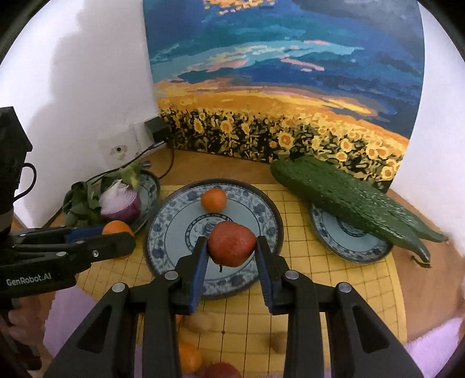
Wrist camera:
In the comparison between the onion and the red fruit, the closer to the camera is the red fruit.
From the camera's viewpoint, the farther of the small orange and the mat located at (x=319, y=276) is the small orange.
